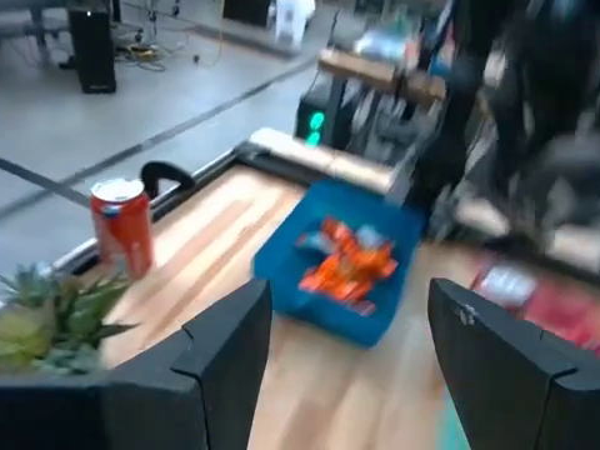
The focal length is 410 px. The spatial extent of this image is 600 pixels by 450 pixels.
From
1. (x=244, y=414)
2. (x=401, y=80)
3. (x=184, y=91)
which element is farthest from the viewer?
(x=184, y=91)

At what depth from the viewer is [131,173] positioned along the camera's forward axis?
2333 mm

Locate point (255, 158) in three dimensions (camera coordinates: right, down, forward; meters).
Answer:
(-0.089, -0.135, 0.827)

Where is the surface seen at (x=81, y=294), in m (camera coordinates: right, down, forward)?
(-0.205, 0.065, 0.387)

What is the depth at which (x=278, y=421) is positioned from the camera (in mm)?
410

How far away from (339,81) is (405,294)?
1389mm

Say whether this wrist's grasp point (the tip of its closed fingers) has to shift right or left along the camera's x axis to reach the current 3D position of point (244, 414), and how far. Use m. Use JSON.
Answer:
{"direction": "left", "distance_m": 0.026}

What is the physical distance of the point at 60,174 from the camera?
2.21 meters

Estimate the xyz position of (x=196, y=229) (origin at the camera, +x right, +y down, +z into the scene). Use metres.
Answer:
(-0.160, 0.007, 0.641)

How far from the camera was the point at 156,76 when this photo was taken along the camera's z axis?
363.0cm

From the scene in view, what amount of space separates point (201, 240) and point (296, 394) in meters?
0.28

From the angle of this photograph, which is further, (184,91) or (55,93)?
(184,91)

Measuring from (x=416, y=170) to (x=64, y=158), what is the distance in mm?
2300

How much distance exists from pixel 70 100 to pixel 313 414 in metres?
3.25

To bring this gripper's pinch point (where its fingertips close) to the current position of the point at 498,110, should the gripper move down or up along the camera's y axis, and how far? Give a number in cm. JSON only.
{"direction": "up", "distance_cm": 12.0}

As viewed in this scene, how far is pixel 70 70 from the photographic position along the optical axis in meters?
3.44

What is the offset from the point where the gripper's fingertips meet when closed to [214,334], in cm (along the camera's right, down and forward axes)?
(-3.0, -0.1, -3.6)

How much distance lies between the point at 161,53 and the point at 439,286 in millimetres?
4653

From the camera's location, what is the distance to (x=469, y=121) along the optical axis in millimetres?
603

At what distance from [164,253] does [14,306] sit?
0.723 feet

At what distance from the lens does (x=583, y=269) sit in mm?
679

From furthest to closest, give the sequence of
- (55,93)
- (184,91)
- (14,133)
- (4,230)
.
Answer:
(184,91) > (55,93) > (14,133) > (4,230)

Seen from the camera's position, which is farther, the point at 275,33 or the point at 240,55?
the point at 275,33

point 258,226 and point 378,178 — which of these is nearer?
point 258,226

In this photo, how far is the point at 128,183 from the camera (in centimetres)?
49.5

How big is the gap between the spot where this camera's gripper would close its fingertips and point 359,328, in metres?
0.39

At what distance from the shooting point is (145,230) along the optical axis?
506mm
